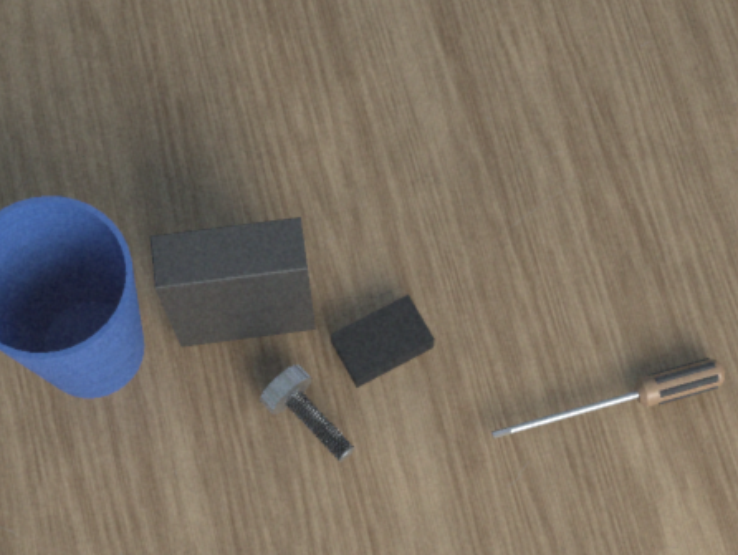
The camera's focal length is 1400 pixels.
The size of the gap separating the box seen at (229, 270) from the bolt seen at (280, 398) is 0.9 inches.
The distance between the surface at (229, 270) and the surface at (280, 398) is 3.3 inches.
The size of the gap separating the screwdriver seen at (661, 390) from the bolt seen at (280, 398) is 2.9 inches.
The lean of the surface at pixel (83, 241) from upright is 6 degrees.
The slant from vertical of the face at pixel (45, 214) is 6 degrees.
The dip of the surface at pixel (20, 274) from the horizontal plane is 84 degrees.
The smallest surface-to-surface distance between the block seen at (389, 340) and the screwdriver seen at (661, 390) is 2.3 inches.
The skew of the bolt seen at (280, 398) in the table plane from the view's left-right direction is 47 degrees.
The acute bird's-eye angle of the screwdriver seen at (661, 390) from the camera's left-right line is 16 degrees.
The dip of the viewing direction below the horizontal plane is 70 degrees.
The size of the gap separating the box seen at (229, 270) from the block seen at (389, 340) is 0.4 inches.
